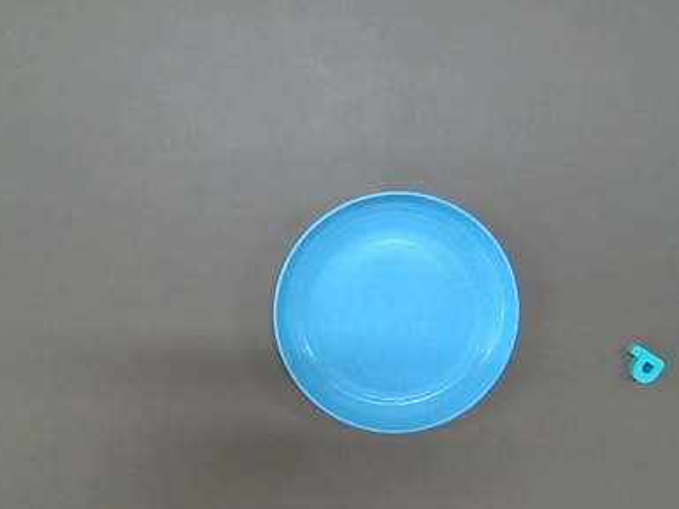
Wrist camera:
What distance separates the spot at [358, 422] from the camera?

55.7 cm

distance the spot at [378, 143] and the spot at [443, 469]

28.4 cm

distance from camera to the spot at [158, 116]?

55.6 cm

